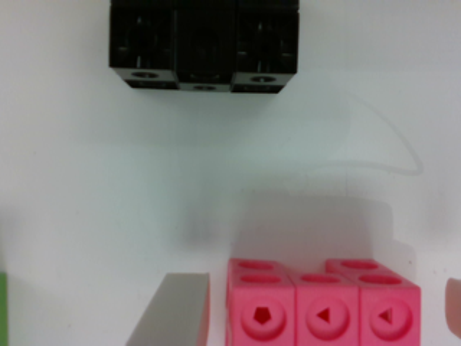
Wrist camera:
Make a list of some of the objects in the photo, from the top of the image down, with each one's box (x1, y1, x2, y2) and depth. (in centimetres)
black linking cube block: [109, 0, 300, 94]; 13.6 cm
pink linking cube block: [226, 260, 295, 346]; 13.6 cm
pink linking cube block: [326, 260, 392, 277]; 16.4 cm
pink linking cube block: [327, 260, 421, 346]; 14.0 cm
green plastic block: [0, 272, 9, 346]; 16.8 cm
pink linking cube block: [290, 274, 359, 346]; 13.8 cm

